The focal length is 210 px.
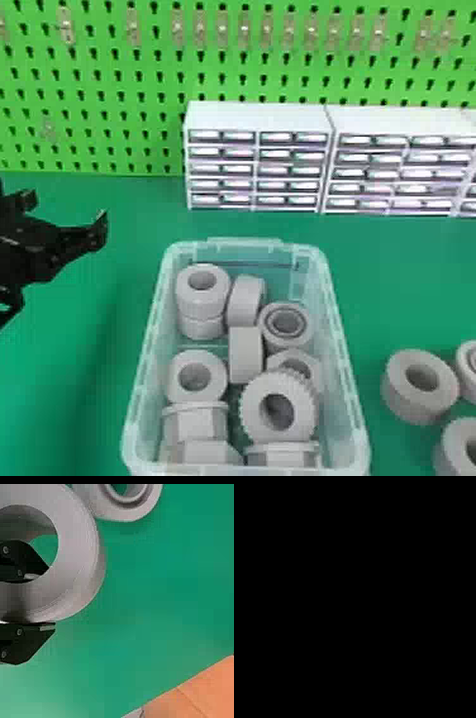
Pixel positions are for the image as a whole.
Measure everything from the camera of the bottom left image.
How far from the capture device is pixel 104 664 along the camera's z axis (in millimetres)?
355

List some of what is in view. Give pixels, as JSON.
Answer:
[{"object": "gray ring", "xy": [79, 581]}]

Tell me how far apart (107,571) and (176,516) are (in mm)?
141

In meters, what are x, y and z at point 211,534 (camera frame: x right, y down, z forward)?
(0.168, -0.120, 0.360)

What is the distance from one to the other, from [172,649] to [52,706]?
235 mm

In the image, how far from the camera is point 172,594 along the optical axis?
367mm

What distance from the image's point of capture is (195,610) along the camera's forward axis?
0.405 metres

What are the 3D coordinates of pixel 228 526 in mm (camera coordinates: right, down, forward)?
(208, -140, 372)

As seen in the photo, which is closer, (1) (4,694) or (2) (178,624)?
(1) (4,694)

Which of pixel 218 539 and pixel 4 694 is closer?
pixel 4 694

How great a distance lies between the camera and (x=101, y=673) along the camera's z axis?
0.359 meters

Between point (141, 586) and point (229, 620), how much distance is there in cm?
27.0

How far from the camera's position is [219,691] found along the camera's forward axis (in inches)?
25.28

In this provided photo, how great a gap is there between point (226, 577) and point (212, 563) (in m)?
0.059

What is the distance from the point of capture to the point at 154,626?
0.373 m

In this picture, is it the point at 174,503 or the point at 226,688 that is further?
the point at 226,688

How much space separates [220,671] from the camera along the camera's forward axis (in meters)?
0.616

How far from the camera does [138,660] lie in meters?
0.384
